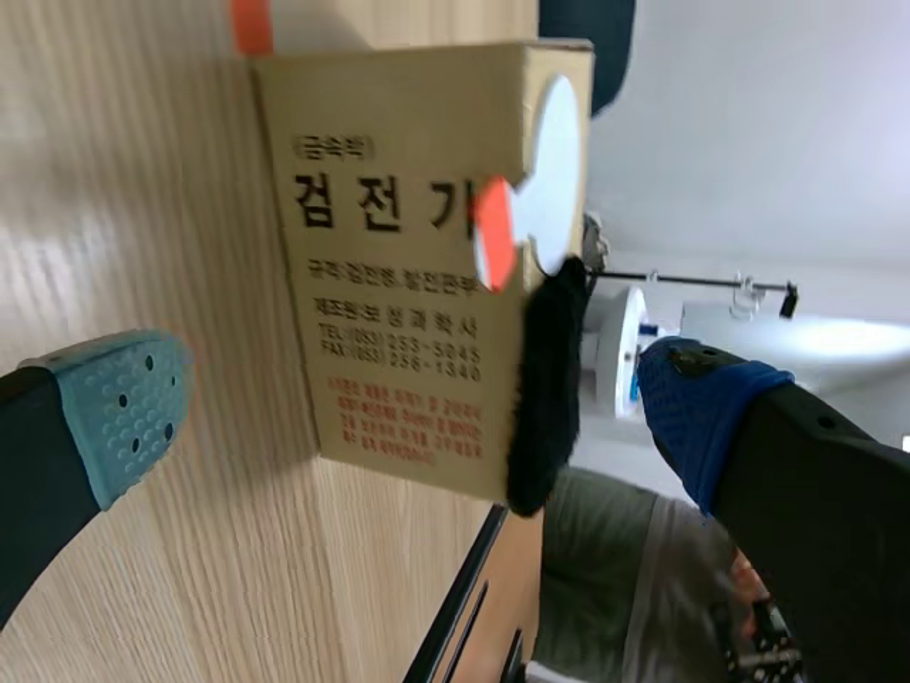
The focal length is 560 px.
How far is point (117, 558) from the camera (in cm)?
18.1
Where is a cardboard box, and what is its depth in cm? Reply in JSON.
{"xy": [387, 138], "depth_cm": 18.8}
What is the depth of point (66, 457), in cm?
8.0
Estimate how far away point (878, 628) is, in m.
0.063
